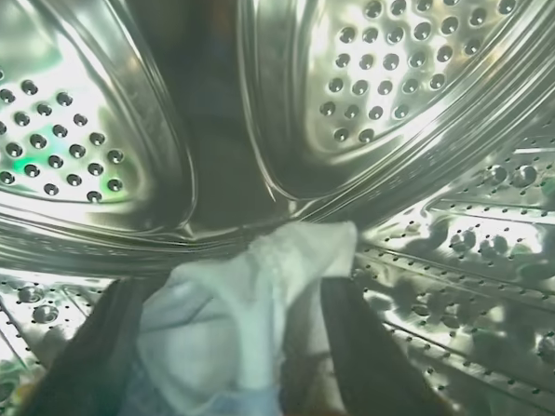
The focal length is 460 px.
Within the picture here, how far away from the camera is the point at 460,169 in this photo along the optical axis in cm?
26.3

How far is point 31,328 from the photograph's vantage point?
0.237 metres

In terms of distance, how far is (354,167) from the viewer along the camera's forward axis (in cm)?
27.8

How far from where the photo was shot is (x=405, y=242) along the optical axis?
26.6cm

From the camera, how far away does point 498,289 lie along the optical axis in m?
0.224

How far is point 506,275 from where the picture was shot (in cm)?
22.6

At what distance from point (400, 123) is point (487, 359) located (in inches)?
5.15

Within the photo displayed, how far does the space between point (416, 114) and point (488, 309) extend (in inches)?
4.36

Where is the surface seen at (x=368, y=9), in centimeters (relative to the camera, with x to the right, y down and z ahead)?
(4.3, -9.6, 22.3)

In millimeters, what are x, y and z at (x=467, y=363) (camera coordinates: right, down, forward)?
(86, 71, 214)

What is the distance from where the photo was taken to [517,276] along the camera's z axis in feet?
0.728

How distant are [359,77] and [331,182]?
66 mm

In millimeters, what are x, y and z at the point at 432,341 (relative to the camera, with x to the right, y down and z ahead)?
(75, 65, 228)

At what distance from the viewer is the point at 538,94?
25.0 centimetres

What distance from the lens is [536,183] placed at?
0.238 m

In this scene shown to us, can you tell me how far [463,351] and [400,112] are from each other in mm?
129
